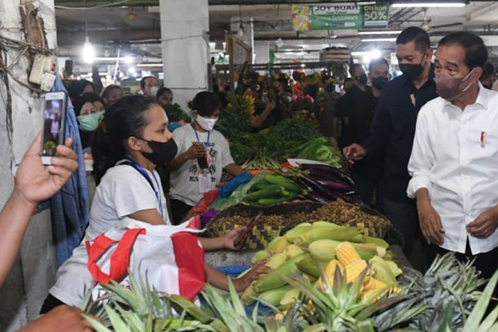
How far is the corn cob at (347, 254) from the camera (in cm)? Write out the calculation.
Edges: (340, 243), (352, 264)
Real size ≈ 9.6 cm
Apparent size = sqrt((352 - 340)^2 + (264 - 243)^2) = 24 px
Focal length ≈ 600 px
Depth = focal length * real size / apparent size = 600 * 9.6 / 24 = 240.0 cm
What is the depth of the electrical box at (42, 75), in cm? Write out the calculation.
Edges: (42, 54), (42, 91)
Real size ≈ 20.3 cm
Apparent size = 91 - 54 = 37 px
Depth = focal length * real size / apparent size = 600 * 20.3 / 37 = 329.2 cm
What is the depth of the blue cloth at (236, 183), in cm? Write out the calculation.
Edges: (218, 196), (249, 172)
Real size ≈ 28.0 cm
Apparent size = sqrt((249 - 218)^2 + (196 - 172)^2) = 39 px
Depth = focal length * real size / apparent size = 600 * 28.0 / 39 = 430.8 cm
